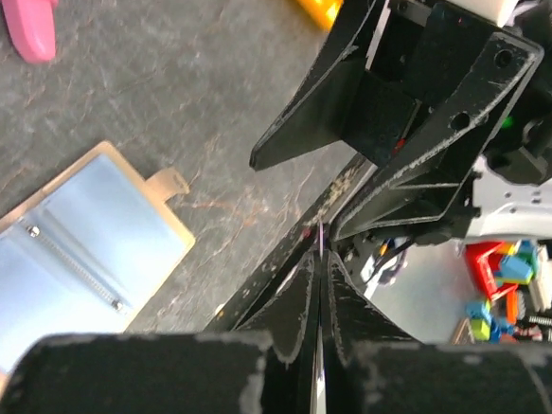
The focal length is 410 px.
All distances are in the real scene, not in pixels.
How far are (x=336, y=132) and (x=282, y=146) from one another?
5.0 centimetres

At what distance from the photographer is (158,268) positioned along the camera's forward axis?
0.322 meters

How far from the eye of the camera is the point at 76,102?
298 mm

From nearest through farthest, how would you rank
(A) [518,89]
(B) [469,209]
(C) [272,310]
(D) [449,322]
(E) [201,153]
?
(C) [272,310], (A) [518,89], (E) [201,153], (B) [469,209], (D) [449,322]

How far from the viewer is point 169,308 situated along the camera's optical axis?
330 millimetres

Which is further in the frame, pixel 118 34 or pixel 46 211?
pixel 118 34

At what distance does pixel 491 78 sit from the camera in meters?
0.179

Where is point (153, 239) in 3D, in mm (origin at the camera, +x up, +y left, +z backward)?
(-24, 90, -321)

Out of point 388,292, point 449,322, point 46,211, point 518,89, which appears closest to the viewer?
point 518,89

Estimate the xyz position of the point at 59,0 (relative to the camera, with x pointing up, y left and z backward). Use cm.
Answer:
(14.1, 14.6, -29.8)

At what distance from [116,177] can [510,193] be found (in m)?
0.385

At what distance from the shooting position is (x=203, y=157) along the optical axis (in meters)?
0.370

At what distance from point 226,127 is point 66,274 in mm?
187

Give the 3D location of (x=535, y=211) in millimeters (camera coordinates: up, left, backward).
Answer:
(-5, -279, -409)

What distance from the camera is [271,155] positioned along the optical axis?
0.229 m

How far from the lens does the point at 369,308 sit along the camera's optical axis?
0.090 meters

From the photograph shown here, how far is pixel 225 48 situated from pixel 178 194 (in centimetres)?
15.6

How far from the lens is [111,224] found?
0.299m

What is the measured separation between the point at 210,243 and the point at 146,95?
5.14 inches

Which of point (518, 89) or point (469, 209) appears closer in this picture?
point (518, 89)

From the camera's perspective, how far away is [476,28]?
192mm

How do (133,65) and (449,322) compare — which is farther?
(449,322)

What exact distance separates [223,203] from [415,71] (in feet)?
0.704
